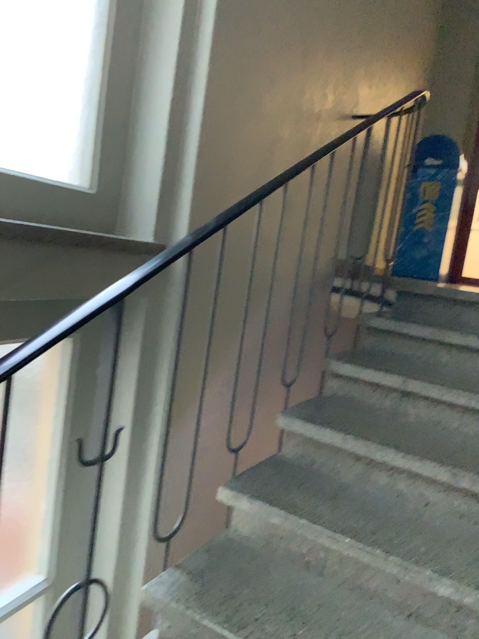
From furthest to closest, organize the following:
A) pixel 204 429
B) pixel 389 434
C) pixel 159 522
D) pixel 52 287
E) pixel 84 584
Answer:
pixel 204 429 → pixel 159 522 → pixel 389 434 → pixel 52 287 → pixel 84 584

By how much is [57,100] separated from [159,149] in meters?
0.34

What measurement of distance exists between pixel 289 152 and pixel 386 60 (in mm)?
1712

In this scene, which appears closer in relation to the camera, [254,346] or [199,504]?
[199,504]

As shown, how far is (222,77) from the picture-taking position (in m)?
1.81

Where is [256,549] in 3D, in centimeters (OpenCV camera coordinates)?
(5, 69, 154)

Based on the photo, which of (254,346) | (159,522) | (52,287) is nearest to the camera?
(52,287)

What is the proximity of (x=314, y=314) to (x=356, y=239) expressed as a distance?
901 mm

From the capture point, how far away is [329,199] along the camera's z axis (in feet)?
9.30

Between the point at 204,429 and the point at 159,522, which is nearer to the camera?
the point at 159,522

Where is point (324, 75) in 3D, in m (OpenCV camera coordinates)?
(0.42, -1.17, 2.62)

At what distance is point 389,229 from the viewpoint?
267cm

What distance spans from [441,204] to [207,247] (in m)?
2.78

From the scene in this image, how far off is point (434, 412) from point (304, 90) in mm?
1523

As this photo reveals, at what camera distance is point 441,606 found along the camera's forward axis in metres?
1.29

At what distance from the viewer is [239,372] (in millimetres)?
2330

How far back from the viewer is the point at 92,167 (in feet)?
5.40

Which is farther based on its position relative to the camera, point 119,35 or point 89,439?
point 119,35

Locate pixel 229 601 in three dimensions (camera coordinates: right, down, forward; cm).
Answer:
(-2, 72, 133)

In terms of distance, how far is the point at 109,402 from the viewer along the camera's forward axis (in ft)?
4.23

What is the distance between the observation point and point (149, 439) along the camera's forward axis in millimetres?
1487

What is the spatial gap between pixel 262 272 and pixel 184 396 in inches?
25.5

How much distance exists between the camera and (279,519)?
4.94 feet
